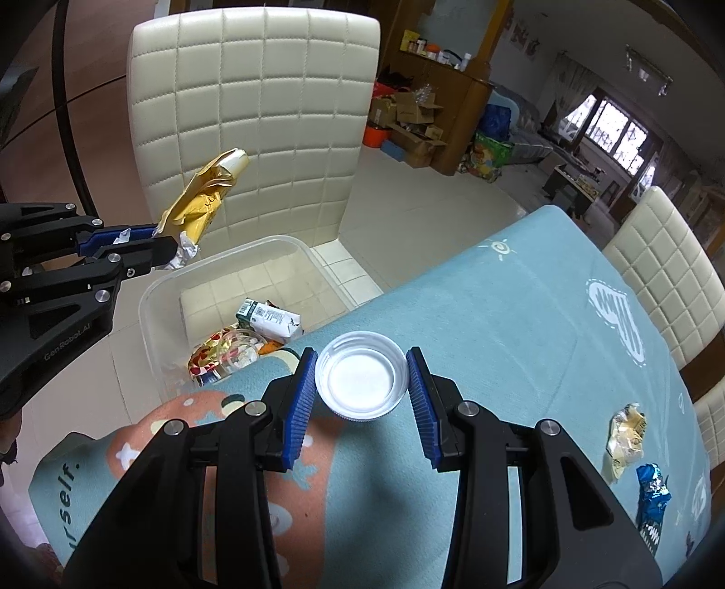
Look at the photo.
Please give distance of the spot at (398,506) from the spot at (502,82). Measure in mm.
4507
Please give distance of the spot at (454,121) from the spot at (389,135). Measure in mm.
537
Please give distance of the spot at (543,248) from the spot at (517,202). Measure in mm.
2317
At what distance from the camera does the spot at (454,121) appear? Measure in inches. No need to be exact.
69
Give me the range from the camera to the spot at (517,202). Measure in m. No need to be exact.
2.17
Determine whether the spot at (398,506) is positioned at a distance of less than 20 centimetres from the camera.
yes
